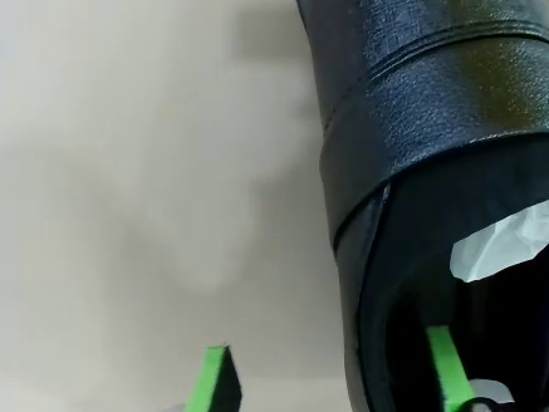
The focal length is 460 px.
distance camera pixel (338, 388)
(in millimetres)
It's about 206 millimetres away.

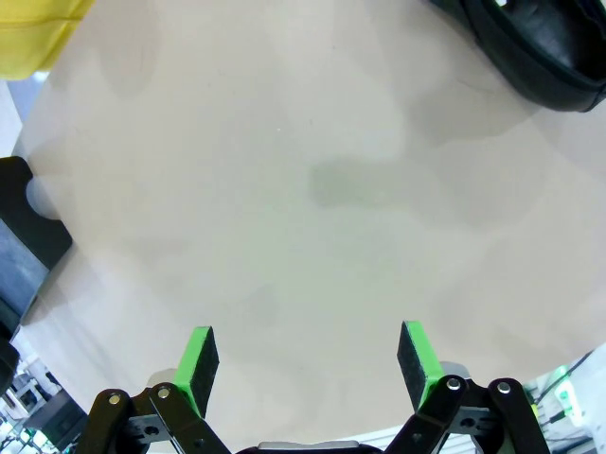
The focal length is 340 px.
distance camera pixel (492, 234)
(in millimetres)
It's about 249 millimetres away.

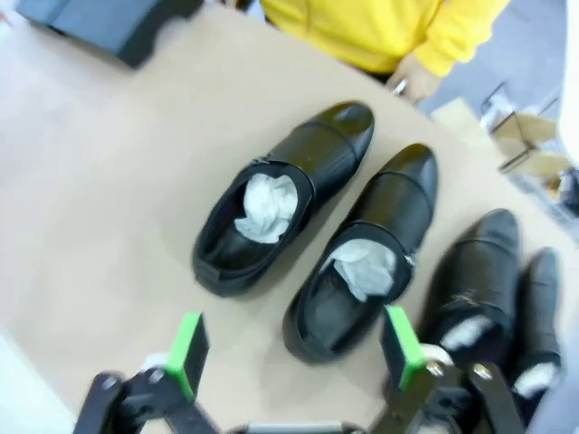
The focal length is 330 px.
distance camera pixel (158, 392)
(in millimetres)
It's about 83 millimetres away.

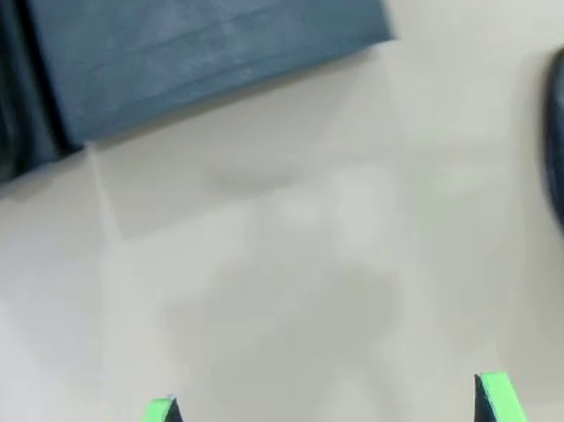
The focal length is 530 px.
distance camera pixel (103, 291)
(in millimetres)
It's about 376 millimetres away.

